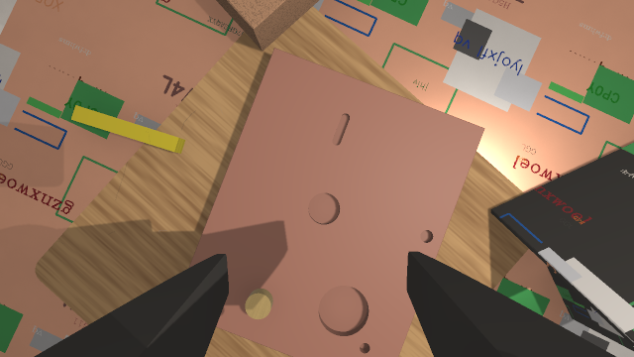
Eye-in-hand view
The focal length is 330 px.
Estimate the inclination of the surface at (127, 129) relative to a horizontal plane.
about 0°

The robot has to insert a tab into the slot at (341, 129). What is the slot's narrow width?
about 0.6 cm

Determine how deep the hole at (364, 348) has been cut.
about 0.7 cm

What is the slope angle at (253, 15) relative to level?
about 0°

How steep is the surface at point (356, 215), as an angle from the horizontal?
about 0°

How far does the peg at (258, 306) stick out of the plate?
about 1.0 cm

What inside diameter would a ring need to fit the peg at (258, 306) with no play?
about 1.7 cm

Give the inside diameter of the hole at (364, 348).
about 0.7 cm

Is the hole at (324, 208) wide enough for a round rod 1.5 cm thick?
yes

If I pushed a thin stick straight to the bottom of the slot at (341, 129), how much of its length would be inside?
about 0.4 cm

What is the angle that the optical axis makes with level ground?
about 89°

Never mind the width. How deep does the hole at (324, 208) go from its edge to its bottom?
about 0.5 cm

